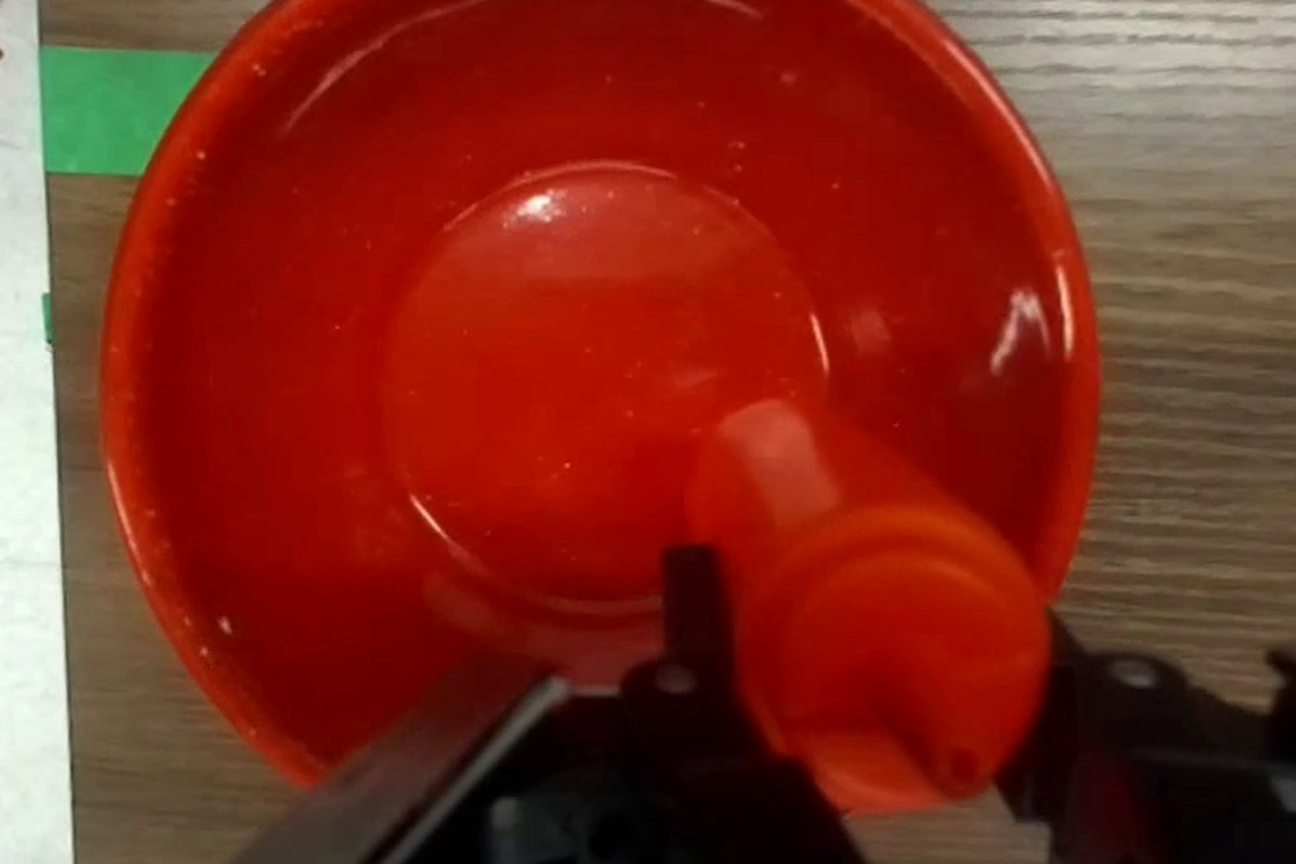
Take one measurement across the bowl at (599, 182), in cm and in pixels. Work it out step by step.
True span ≈ 15.3 cm
Edges: (104, 414), (1051, 176)
Apparent span = √((1051 - 104)² + (414 - 176)²) = 976 px
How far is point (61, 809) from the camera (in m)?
0.995
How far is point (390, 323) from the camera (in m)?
0.241
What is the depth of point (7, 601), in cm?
96.3
